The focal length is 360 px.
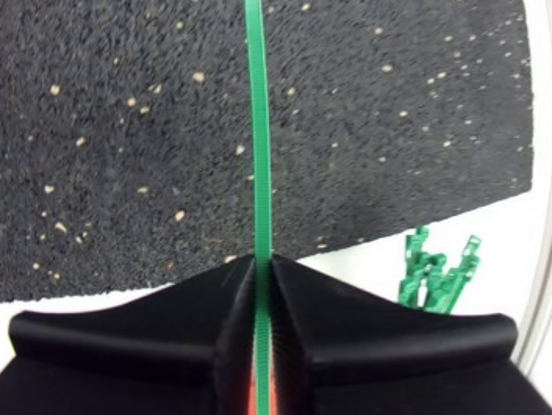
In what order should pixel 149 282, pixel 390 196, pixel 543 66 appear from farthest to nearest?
pixel 543 66, pixel 390 196, pixel 149 282

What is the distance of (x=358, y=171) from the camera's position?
21.3cm

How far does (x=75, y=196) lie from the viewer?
0.16m

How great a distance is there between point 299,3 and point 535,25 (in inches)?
11.82

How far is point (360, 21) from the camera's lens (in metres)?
0.19

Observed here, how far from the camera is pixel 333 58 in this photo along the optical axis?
188 millimetres

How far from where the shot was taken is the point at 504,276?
341 millimetres

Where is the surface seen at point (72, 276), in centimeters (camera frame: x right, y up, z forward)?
(-10.9, -4.0, 16.8)

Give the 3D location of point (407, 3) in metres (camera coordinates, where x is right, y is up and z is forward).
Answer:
(0.089, 0.132, 0.196)

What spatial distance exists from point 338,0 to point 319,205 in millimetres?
122

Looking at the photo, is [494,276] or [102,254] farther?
[494,276]

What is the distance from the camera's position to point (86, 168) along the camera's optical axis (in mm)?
157

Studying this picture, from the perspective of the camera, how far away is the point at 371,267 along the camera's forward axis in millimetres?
250

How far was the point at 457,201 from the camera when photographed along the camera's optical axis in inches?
10.05

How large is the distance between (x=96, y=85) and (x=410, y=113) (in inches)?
7.44

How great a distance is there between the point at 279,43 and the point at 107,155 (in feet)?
0.35

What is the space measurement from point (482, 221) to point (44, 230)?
340 millimetres

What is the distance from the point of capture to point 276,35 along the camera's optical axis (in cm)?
17.3

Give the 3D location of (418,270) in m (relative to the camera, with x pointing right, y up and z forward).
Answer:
(0.072, -0.033, 0.170)

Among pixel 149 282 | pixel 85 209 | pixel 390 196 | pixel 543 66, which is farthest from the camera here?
pixel 543 66

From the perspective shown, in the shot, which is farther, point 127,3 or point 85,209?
point 85,209

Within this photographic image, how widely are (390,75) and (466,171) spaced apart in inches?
4.24

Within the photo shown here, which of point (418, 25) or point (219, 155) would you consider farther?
point (418, 25)
